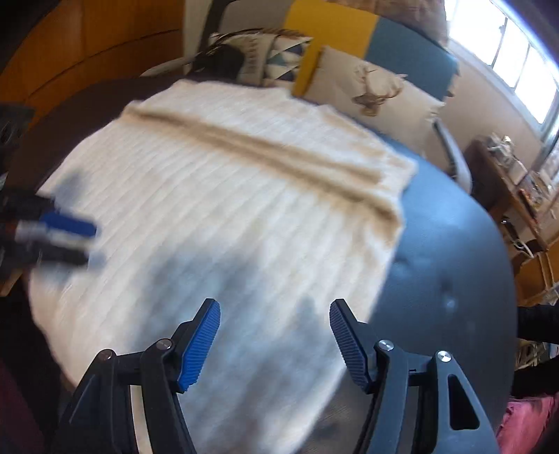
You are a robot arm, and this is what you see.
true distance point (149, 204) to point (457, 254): 38.8 centimeters
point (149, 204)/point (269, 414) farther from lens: point (149, 204)
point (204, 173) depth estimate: 20.4 centimeters
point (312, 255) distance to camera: 17.5 centimeters
